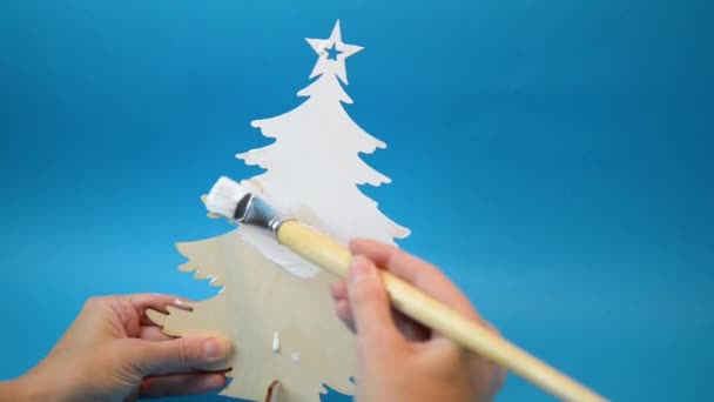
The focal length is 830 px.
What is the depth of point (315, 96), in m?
0.51
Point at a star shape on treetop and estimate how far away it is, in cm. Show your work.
Position in the image: (332, 54)
Opposite edges: (329, 72), (338, 20)
Size in the image = sqrt((338 - 329)**2 + (72 - 20)**2) = 53 px
Real size ~ 3.2 cm
Depth = focal length * real size / size in the image = 830 * 3.2 / 53 = 50.1 cm
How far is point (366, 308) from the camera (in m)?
0.41
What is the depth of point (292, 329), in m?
0.52
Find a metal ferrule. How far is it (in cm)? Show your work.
Position in the image: (257, 214)
Opposite edges: (238, 205), (281, 223)
Size in the image = sqrt((281 - 238)**2 + (223 - 205)**2) = 47 px
Real size ~ 2.7 cm
Depth = focal length * real size / size in the image = 830 * 2.7 / 47 = 47.7 cm
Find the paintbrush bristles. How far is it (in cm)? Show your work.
Position in the image: (224, 198)
Opposite edges: (213, 212), (236, 182)
Size in the image = sqrt((236 - 213)**2 + (212 - 182)**2) = 38 px
Real size ~ 2.2 cm
Depth = focal length * real size / size in the image = 830 * 2.2 / 38 = 48.1 cm
